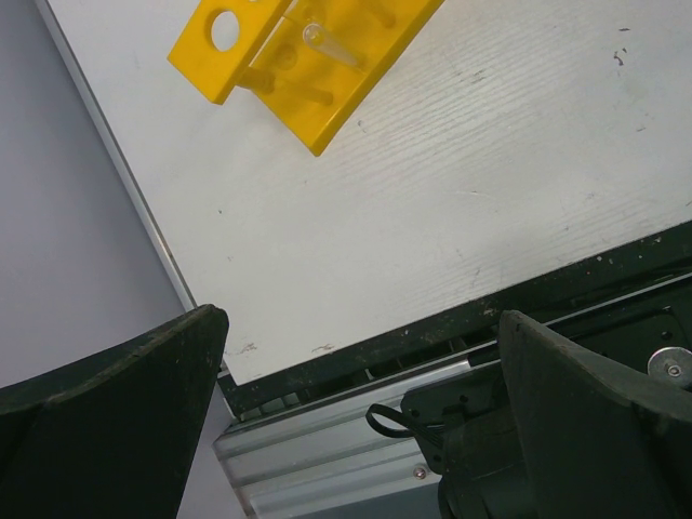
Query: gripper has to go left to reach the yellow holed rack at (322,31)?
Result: yes
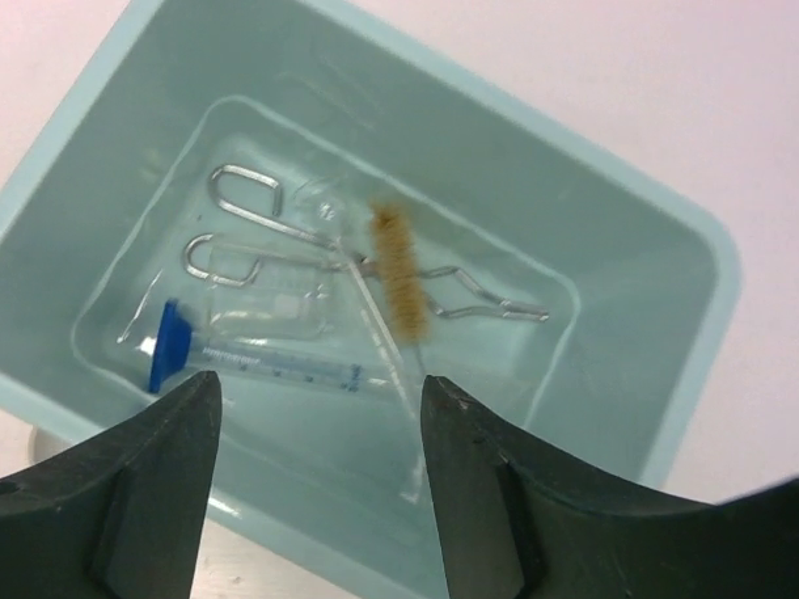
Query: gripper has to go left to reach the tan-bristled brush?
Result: no
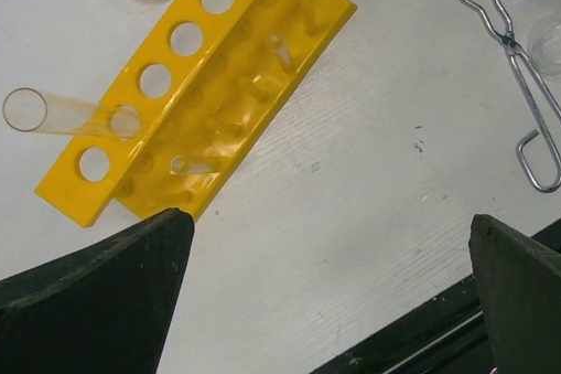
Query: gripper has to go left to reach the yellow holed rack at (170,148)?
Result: yes
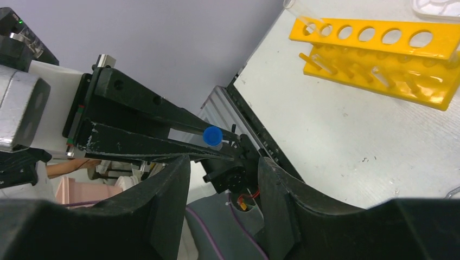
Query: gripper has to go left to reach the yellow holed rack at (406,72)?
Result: no
